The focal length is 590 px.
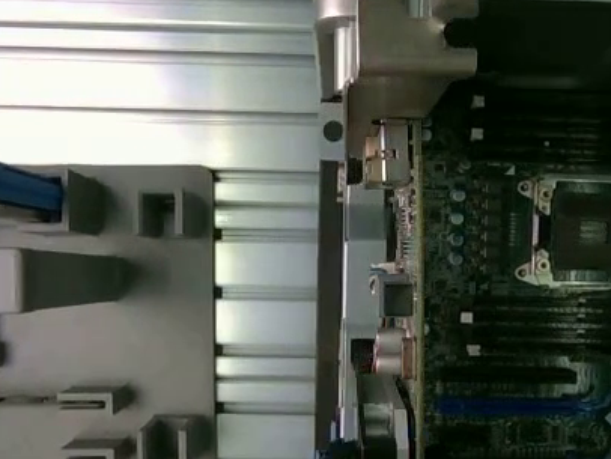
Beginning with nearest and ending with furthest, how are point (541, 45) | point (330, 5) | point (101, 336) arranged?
point (330, 5)
point (541, 45)
point (101, 336)

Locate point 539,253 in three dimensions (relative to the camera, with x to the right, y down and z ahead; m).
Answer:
(0.153, 0.016, 0.377)

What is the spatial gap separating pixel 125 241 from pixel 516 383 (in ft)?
0.910

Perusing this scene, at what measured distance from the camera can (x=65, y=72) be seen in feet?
1.398

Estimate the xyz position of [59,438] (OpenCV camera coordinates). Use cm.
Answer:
(-16.7, 14.2, 40.3)

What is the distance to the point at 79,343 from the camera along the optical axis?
0.407 metres

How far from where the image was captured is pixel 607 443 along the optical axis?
36.7 cm

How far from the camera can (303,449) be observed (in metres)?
0.397

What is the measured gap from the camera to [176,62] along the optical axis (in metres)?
0.421

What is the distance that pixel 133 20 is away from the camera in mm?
425

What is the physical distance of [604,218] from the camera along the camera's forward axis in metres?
0.375

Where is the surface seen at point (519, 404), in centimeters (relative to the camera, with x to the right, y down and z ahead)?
(14.1, 11.5, 37.0)

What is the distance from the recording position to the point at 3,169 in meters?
0.318

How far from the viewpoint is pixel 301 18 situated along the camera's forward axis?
417mm

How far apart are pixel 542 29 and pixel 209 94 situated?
223mm

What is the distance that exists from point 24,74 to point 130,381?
0.723 ft

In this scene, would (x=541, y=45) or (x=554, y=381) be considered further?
(x=554, y=381)

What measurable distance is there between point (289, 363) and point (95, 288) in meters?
0.133

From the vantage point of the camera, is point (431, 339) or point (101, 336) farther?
point (101, 336)

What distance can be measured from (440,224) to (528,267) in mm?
65

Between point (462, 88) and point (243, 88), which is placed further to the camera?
point (243, 88)

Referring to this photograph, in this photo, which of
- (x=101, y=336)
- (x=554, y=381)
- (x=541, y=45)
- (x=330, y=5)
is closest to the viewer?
(x=330, y=5)

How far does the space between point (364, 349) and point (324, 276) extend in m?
0.155
